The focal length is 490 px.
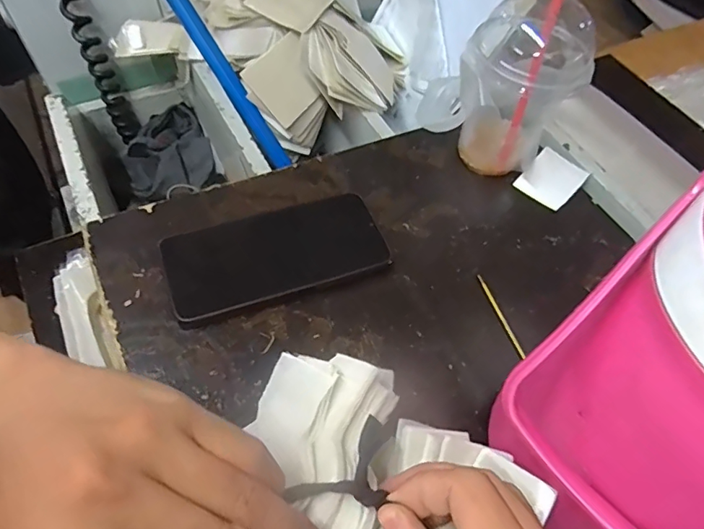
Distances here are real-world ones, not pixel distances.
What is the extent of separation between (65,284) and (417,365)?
1.879 ft

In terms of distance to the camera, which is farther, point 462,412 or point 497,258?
point 497,258

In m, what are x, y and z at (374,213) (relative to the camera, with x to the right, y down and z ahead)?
(0.019, -0.042, 0.409)

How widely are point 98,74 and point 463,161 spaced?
44.0 cm

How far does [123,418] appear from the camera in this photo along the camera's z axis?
16.9 centimetres

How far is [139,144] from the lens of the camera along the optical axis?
1.979ft

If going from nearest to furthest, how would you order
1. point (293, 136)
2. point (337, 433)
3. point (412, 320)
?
point (337, 433), point (412, 320), point (293, 136)

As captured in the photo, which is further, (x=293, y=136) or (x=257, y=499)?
(x=293, y=136)

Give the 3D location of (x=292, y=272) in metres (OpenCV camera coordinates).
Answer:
(-0.042, 0.006, 0.356)

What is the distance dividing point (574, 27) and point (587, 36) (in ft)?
0.039

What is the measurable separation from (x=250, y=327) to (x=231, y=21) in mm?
349

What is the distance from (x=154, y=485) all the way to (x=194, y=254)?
22.9cm

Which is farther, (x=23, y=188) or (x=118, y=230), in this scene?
(x=23, y=188)

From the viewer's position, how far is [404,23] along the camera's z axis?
62.7 cm

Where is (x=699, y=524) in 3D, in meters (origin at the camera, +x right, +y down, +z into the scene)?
(0.131, 0.098, 0.184)

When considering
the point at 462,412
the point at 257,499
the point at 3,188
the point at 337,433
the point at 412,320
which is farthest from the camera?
the point at 3,188

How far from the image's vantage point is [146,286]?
13.93 inches

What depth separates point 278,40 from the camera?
20.86 inches

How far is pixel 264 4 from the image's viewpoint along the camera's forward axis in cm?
53.0

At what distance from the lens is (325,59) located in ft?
1.652

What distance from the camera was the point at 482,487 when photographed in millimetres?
184

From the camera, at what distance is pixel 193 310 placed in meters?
0.333

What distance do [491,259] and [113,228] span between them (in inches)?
11.67
